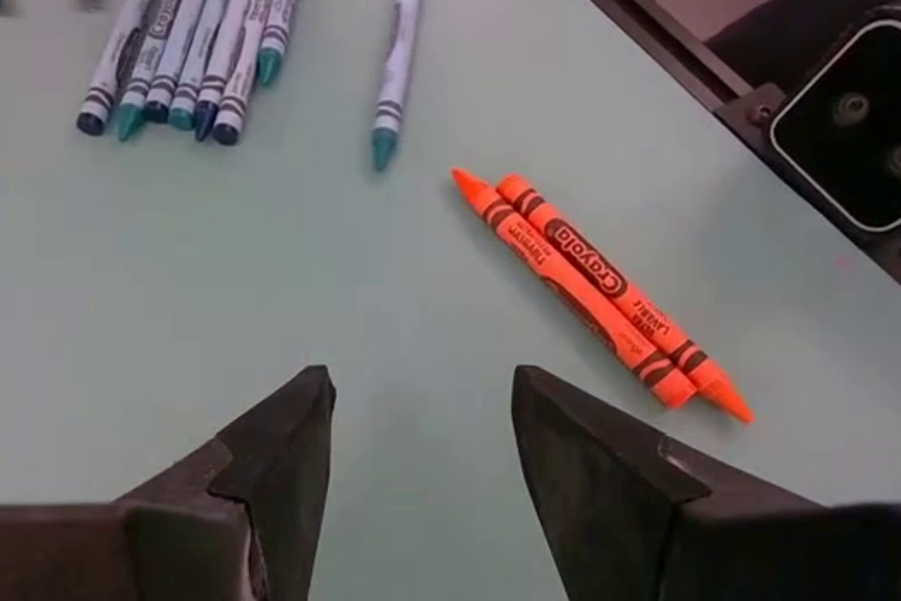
**Question:** Find the depth of the single blue-grey crayon at pixel (399, 69). Answer in cm. Answer in JSON.
**Answer:** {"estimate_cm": 19.9}

**Question:** Along the gripper frame's vertical axis, how far is the single blue-grey crayon at pixel (399, 69) from where the gripper points, in cm? Answer in JSON. Count up as positive.
**Answer:** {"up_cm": 6.5}

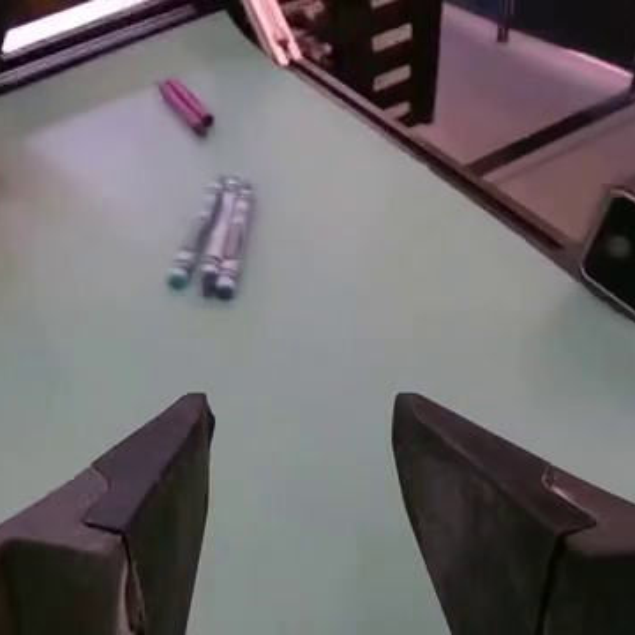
**Question:** Find the depth of the purple crayon at pixel (187, 106). Answer in cm. Answer in JSON.
**Answer:** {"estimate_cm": 41.5}

**Question:** Along the gripper frame's vertical axis, how far is the purple crayon at pixel (187, 106) from where the gripper points, in cm? Answer in JSON. Use signs: + is up.
**Answer:** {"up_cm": 6.3}

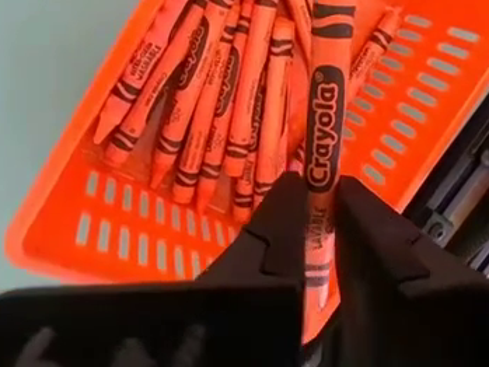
**Question:** Find the depth of the orange crayon at pixel (321, 125). Answer in cm. Answer in JSON.
**Answer:** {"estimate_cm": 9.2}

**Question:** Along the gripper frame's vertical axis, how far is the orange crayon at pixel (321, 125) from where the gripper points, in cm? Answer in JSON. Count up as positive.
**Answer:** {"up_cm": 2.2}

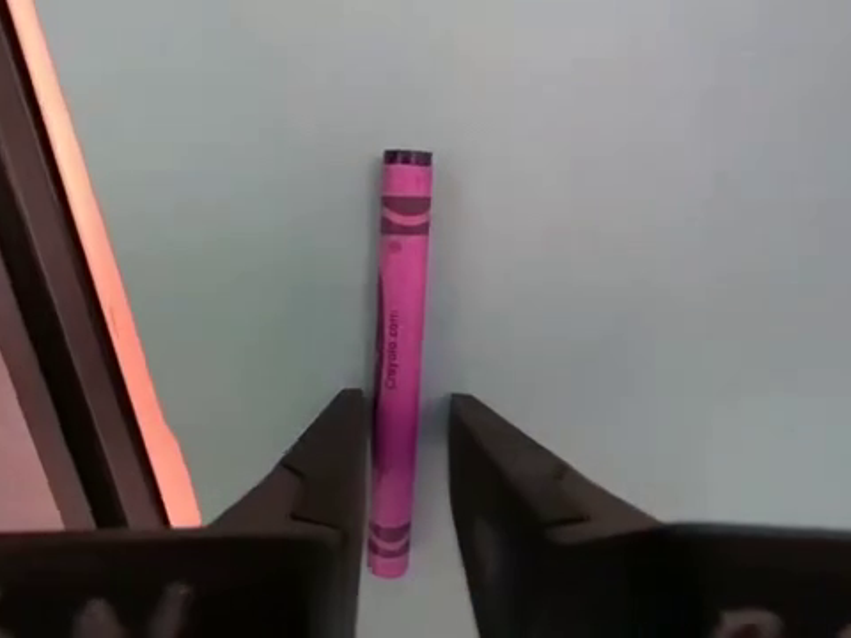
**Question:** Find the depth of the purple crayon at pixel (396, 303). Answer in cm. Answer in JSON.
**Answer:** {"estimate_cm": 9.6}

**Question:** Along the gripper frame's vertical axis, how far is the purple crayon at pixel (396, 303) from where the gripper points, in cm? Answer in JSON. Use signs: + is up.
**Answer:** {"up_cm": 2.5}

